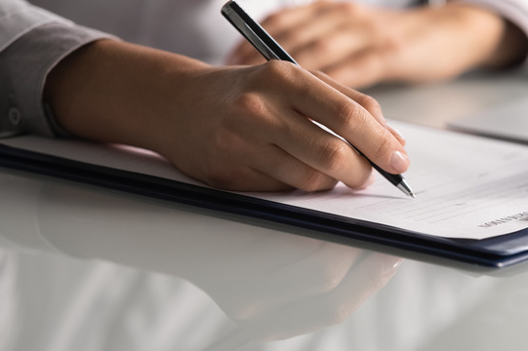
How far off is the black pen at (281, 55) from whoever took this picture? 67.8 centimetres.
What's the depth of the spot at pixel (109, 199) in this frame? 65.6 centimetres.
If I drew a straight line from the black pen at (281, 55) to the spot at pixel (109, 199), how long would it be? 11.0 centimetres.
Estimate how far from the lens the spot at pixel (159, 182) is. 66.0 centimetres.
